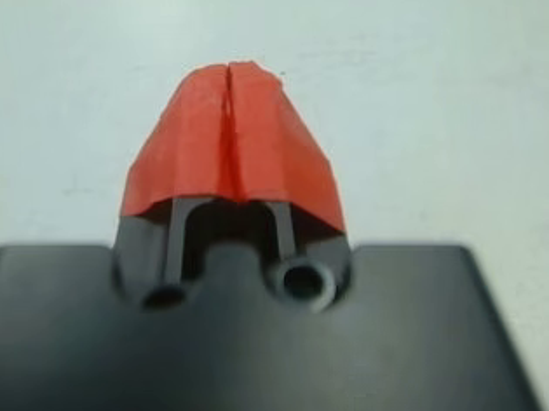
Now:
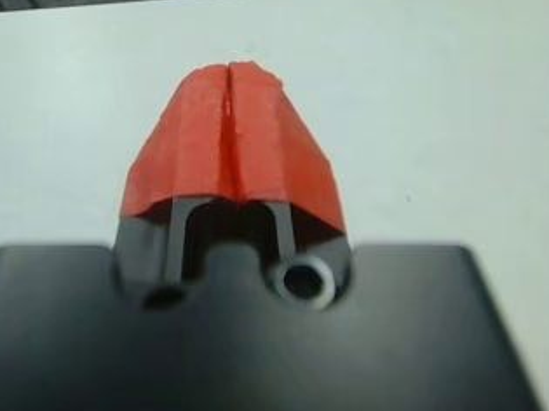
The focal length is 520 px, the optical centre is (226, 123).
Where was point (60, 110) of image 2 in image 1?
[147, 1]
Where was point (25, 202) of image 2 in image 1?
[117, 81]
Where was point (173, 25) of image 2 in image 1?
out of view
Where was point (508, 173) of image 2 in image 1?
out of view
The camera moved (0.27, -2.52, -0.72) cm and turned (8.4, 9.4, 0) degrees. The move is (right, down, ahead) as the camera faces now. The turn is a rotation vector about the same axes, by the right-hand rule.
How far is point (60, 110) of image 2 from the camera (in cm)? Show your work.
Same point in image 1: (147, 1)
Lens distortion: small
With the camera's turn undone = (147, 1) rotated by (-8.4, -9.4, 0) degrees = (60, 76)
Disparity in y = 76 - 110 = -34 px
Pixels from centre = 76 - 123 = -47 px
Depth = (focal length * move down - pixels from centre * move ahead) / disparity = (520 * (-2.52) - (-47) * (-0.72)) / (-34) = (-1310.4 - 33.84) / (-34) = -1344.24 / (-34) = 39.5 cm
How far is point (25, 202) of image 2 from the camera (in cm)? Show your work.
Same point in image 1: (117, 81)
Lens distortion: small
With the camera's turn undone = (117, 81) rotated by (-8.4, -9.4, 0) degrees = (24, 157)
Disparity in y = 157 - 202 = -45 px
Pixels from centre = 157 - 123 = 34 px
Depth = (focal length * move down - pixels from centre * move ahead) / disparity = (520 * (-2.52) - 34 * (-0.72)) / (-45) = (-1310.4 - (-24.48)) / (-45) = -1285.92 / (-45) = 28.6 cm
